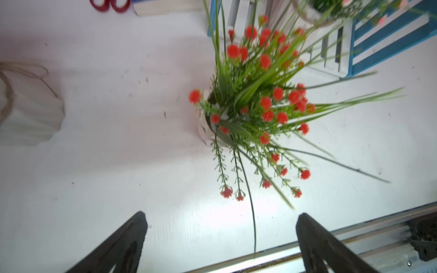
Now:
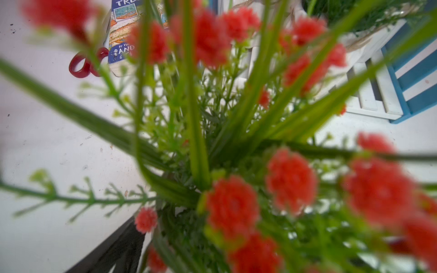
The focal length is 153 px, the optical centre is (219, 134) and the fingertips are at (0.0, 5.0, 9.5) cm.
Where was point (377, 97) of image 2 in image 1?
[336, 60]
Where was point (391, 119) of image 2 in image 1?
[340, 77]
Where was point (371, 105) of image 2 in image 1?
[331, 65]
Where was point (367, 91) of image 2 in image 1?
[332, 55]
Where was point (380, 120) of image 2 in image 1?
[334, 77]
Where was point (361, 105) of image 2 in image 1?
[325, 65]
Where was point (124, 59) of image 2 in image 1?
[145, 1]
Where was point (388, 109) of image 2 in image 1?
[340, 70]
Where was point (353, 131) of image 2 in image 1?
[315, 83]
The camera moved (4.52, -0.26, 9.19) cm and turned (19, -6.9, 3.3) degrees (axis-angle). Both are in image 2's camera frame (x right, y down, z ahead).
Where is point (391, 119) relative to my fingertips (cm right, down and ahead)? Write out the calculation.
In image 1: (340, 77)
Lens distortion: small
With the camera's turn undone = (340, 77) rotated by (-19, 6.9, -3.3) degrees = (360, 120)
Parallax in x = 360 − 391 = -31 px
Pixels from centre = 360 − 219 = 141 px
Depth = (focal length × move right − pixels from centre × move ahead) ÷ parallax = (153 × 4.52 − 141 × 9.19) ÷ (-31) = (691.56 − 1295.79) ÷ (-31) = -604.23 ÷ (-31) = 19.5 cm
Right of the camera ≈ 22.1 cm
Down from the camera ≈ -1.8 cm
From the fingertips = (right, down, depth) − fingertips = (22.1, -1.8, 19.5) − (0.0, 5.0, 9.5) = (22.1, -6.8, 10.0) cm
Between the fingers? no
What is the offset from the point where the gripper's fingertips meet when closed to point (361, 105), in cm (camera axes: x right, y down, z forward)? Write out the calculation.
In image 1: (325, 65)
Lens distortion: small, but non-square pixels can throw off triangulation
Depth ≈ 20.3 cm
Right of the camera ≈ 19.0 cm
Down from the camera ≈ -3.6 cm
From the fingertips = (right, down, depth) − fingertips = (19.0, -3.6, 20.3) − (0.0, 5.0, 9.5) = (19.0, -8.6, 10.8) cm
Between the fingers? no
